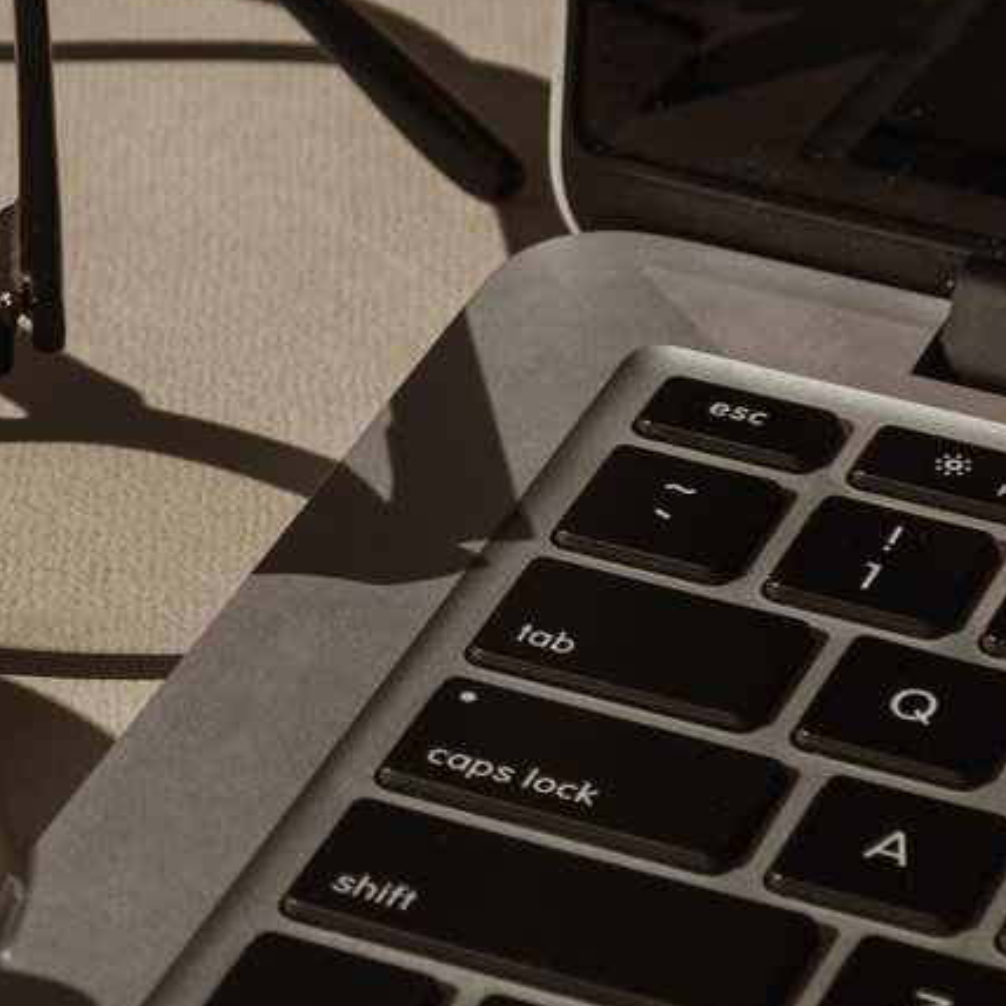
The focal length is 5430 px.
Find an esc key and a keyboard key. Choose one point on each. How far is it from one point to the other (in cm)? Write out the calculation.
Esc key: at (741, 426), depth ≈ 42.7 cm
Keyboard key: at (558, 920), depth ≈ 38.3 cm
Gap across the image ≈ 4.0 cm
Depth gap = 42.7 - 38.3 = 4.4 cm
Straight-line distance = √(gap across the image² + depth gap²) = √(4.0² + 4.4²) = 5.9 cm
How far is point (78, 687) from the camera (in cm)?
43.9
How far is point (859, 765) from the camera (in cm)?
39.7
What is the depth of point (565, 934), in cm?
38.2
